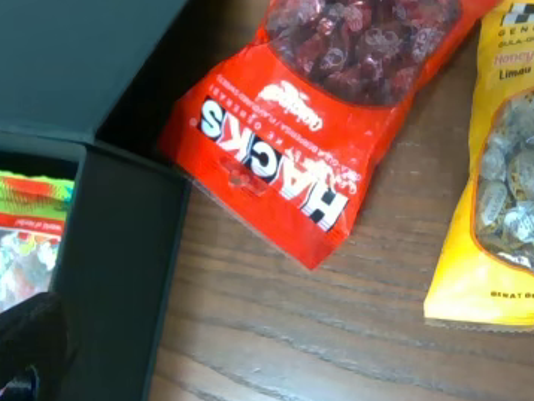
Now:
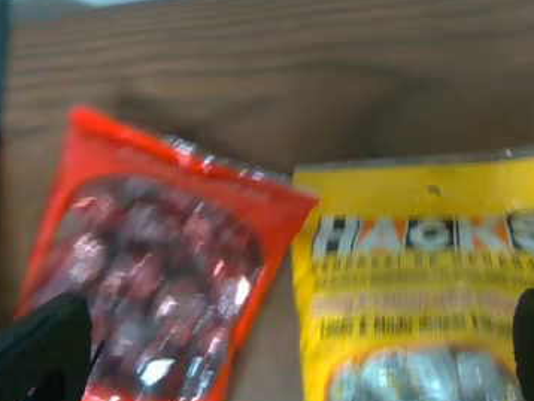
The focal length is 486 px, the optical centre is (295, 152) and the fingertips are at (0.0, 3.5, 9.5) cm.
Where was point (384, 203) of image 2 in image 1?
out of view
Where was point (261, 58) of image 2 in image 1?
out of view
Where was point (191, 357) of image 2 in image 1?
[385, 80]
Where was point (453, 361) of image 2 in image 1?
out of view
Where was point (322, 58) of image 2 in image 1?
out of view
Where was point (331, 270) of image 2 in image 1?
[519, 32]
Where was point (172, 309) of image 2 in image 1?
[375, 43]
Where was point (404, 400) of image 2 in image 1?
out of view
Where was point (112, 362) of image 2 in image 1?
[321, 75]
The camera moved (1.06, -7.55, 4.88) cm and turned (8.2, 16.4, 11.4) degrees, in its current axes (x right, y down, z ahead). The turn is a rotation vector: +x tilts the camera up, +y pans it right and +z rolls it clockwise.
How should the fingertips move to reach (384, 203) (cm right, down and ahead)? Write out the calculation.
Match in image 1: out of view, so can't triangulate
Depth ≈ 19.3 cm
Right of the camera = (x - centre x) * depth / focal length = (384 - 295) * 19.3 / 486 = 3.5 cm
Down from the camera = (y - centre y) * depth / focal length = (203 - 152) * 19.3 / 486 = 2.0 cm
From the fingertips = (right, down, depth) - fingertips = (3.5, 2.0, 19.3) - (0.0, 3.5, 9.5) = (3.5, -1.5, 9.8) cm
If I closed now, would that point be between the fingertips? no
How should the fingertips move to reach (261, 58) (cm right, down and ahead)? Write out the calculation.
Match in image 1: out of view, so can't triangulate
Depth ≈ 23.5 cm
Right of the camera = (x - centre x) * depth / focal length = (261 - 295) * 23.5 / 486 = -1.6 cm
Down from the camera = (y - centre y) * depth / focal length = (58 - 152) * 23.5 / 486 = -4.5 cm
From the fingertips = (right, down, depth) - fingertips = (-1.6, -4.5, 23.5) - (0.0, 3.5, 9.5) = (-1.6, -8.0, 14.0) cm
If I closed now, would that point be between the fingertips? no
